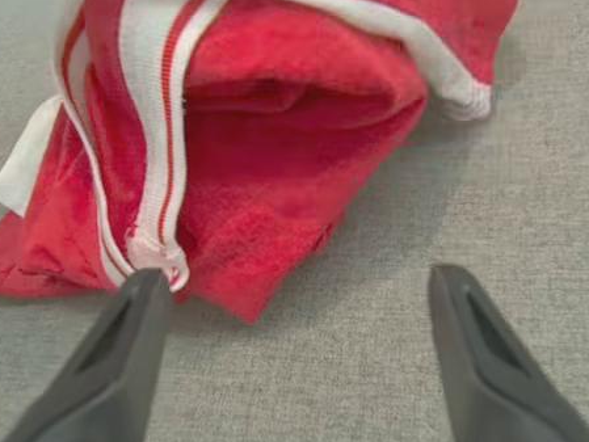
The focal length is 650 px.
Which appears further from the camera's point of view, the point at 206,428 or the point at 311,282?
the point at 311,282

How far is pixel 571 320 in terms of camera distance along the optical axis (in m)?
0.184

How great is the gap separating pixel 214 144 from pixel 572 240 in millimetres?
113

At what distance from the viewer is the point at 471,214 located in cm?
21.7

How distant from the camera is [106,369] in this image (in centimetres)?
8.4

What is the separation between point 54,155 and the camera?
0.221m

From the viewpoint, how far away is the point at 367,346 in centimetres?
19.6

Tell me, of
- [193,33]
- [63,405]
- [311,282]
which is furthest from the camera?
[311,282]

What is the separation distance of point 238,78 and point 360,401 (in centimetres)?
9.6

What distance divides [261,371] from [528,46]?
17.3cm

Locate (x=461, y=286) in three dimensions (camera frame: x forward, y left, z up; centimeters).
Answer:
(10.2, -2.6, -1.0)

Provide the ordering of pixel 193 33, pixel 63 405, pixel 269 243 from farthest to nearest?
1. pixel 269 243
2. pixel 193 33
3. pixel 63 405

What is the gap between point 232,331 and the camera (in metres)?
0.211

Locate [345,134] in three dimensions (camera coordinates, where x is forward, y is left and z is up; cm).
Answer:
(19.4, -1.5, 2.6)

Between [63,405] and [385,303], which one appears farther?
[385,303]

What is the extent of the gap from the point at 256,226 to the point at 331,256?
0.140 feet

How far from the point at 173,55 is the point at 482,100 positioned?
122 millimetres

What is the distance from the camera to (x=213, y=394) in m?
0.199

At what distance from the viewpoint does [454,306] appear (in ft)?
0.320

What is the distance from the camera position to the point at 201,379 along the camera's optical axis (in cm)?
20.3

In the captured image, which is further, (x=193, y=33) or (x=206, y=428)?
(x=206, y=428)

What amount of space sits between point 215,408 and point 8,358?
3.42 inches

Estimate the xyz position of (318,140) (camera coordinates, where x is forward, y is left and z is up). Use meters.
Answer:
(0.193, -0.007, 0.023)
